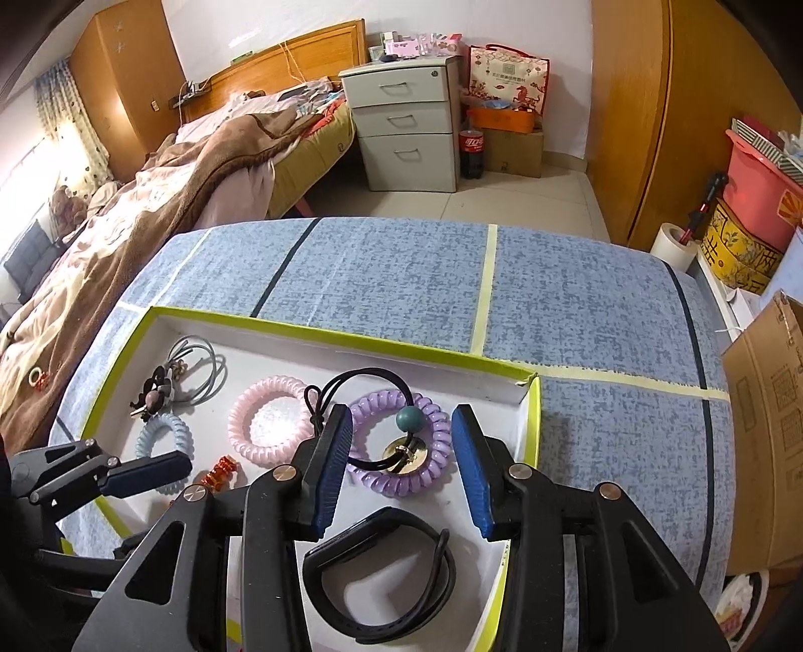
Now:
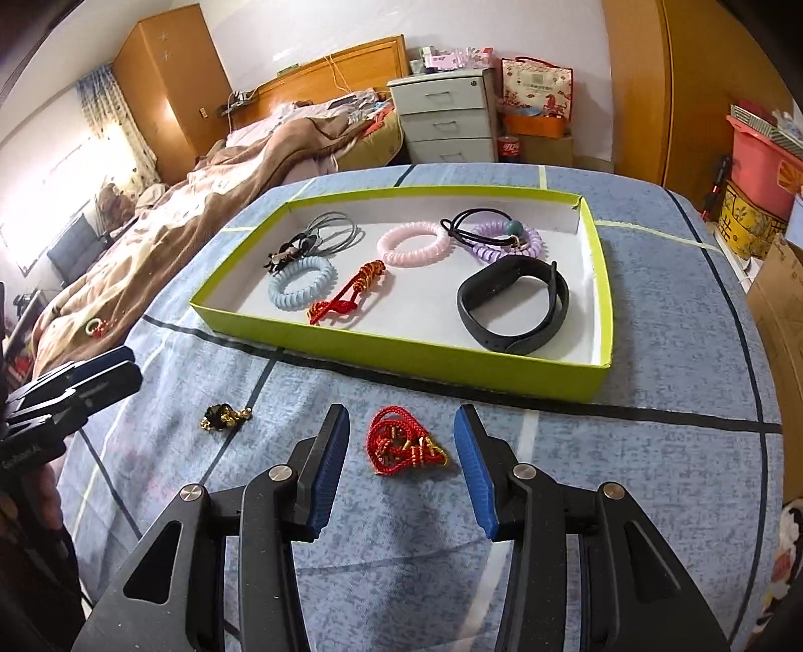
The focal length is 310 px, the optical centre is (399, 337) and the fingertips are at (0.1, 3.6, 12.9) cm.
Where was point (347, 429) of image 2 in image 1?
out of view
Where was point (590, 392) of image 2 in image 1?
out of view
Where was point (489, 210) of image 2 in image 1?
[379, 373]
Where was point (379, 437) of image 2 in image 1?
out of view
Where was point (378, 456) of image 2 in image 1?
out of view
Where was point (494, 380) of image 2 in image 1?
out of view
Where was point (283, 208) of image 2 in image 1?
[152, 313]
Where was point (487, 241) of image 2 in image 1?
[360, 465]
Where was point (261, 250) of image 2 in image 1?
[138, 367]
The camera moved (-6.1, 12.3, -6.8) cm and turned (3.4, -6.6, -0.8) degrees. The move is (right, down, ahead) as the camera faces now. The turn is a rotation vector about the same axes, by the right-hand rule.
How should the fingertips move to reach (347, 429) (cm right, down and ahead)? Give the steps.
Match in image 1: out of view, so can't triangulate
Estimated depth: about 11.1 cm
Right of the camera = (x - centre x) * depth / focal length = (347 - 399) * 11.1 / 310 = -1.9 cm
Down from the camera = (y - centre y) * depth / focal length = (429 - 337) * 11.1 / 310 = 3.3 cm
Offset = (right, down, depth) - fingertips = (-1.9, 3.3, 11.1) - (0.1, 3.6, 12.9) = (-2.0, -0.3, -1.8) cm
Is that point where the fingertips would close? maybe
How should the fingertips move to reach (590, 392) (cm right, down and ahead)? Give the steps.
Match in image 1: out of view, so can't triangulate
Estimated depth: about 11.5 cm
Right of the camera: about 8.4 cm
Down from the camera: about 2.4 cm
Offset = (right, down, depth) - fingertips = (8.4, 2.4, 11.5) - (0.1, 3.6, 12.9) = (8.3, -1.2, -1.4) cm
Is that point where the fingertips would close? no
